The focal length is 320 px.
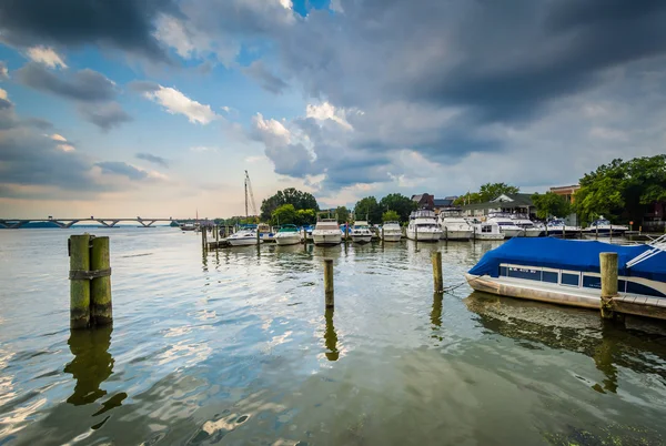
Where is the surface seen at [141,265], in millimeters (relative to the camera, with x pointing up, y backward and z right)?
(-3618, -26797, -16211)

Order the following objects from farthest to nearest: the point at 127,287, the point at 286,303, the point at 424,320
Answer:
the point at 127,287 → the point at 286,303 → the point at 424,320

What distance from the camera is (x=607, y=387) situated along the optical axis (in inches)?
252

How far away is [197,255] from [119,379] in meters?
29.1

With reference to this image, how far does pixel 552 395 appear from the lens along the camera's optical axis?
6109 mm

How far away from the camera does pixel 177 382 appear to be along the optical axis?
22.4 ft

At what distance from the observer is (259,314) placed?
11766 mm

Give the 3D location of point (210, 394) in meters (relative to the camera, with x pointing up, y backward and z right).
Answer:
(-3.43, -6.32, -2.45)

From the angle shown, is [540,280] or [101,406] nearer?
[101,406]

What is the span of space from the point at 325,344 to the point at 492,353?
171 inches

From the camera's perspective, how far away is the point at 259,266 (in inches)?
960

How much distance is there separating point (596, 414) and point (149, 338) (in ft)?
35.6

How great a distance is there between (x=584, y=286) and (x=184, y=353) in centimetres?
1327

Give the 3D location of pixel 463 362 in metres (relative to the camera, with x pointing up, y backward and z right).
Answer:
(-3.34, -7.59, 3.13)

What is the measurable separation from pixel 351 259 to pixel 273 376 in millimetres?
21653

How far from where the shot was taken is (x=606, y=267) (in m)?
9.79

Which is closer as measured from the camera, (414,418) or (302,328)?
(414,418)

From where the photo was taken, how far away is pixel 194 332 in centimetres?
995

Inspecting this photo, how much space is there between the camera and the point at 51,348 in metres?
8.70

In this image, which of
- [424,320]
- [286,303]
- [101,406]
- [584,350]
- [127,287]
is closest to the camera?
[101,406]

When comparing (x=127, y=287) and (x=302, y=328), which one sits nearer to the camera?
(x=302, y=328)

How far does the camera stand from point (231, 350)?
851 centimetres

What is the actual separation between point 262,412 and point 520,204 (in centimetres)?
8454
